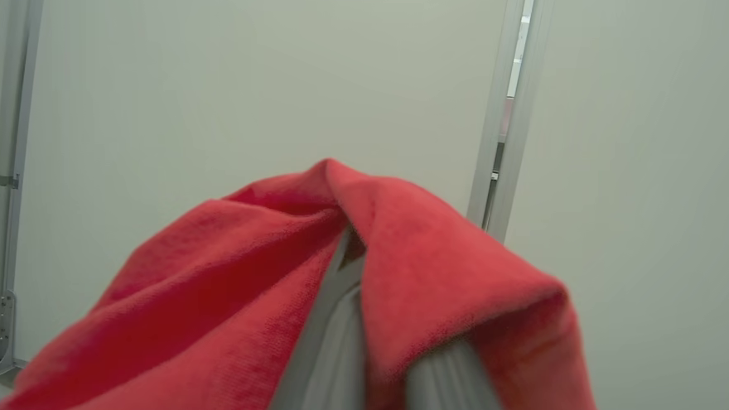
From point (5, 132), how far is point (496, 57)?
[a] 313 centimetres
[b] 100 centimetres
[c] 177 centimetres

b

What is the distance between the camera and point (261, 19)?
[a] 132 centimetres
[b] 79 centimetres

b

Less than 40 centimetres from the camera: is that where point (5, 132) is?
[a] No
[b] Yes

a

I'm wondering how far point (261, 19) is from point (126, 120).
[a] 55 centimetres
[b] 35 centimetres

b

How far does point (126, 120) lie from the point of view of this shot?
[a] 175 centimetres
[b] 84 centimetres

b

